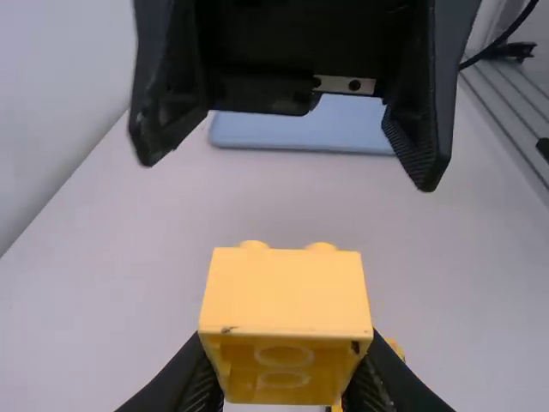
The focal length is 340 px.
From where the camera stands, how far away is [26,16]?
43.0cm

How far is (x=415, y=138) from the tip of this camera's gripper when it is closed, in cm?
7.5

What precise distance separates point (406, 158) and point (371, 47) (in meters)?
0.060

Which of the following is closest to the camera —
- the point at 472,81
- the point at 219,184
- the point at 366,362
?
the point at 366,362

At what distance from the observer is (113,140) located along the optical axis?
56.3 centimetres

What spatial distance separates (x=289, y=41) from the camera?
147 millimetres

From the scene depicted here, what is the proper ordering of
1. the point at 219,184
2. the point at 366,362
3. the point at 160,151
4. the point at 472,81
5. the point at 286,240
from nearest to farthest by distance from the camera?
the point at 366,362
the point at 160,151
the point at 286,240
the point at 219,184
the point at 472,81

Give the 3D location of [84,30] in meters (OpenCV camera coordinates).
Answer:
(-0.321, -0.291, 0.539)

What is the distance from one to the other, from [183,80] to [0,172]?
40.9 cm

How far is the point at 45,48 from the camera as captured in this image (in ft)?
1.521

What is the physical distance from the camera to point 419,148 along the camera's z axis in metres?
0.108

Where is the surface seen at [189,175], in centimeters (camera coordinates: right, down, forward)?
(-13.7, -5.0, 49.4)

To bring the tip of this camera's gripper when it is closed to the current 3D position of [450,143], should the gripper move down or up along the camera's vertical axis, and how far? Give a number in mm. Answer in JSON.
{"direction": "up", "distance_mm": 53}

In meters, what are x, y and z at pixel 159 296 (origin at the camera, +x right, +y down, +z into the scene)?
(-0.128, 0.091, 0.347)

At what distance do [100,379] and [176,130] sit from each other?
27.2 centimetres

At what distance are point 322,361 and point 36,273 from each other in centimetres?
41.5

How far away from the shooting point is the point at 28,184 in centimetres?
44.6

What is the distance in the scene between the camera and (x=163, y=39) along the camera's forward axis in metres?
0.101

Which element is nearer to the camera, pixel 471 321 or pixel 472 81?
pixel 471 321

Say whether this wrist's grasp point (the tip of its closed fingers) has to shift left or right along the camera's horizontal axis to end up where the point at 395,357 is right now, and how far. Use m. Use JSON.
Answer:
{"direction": "right", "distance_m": 0.022}

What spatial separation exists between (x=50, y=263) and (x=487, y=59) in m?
0.918

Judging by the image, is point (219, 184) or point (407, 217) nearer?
point (407, 217)

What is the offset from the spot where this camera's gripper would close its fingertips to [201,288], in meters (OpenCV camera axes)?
(-0.086, 0.050, 0.259)

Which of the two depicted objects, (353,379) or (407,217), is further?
(407,217)

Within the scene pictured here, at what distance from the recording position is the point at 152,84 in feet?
0.316

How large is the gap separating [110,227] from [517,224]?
20.27 inches

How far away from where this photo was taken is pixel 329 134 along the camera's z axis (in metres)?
0.559
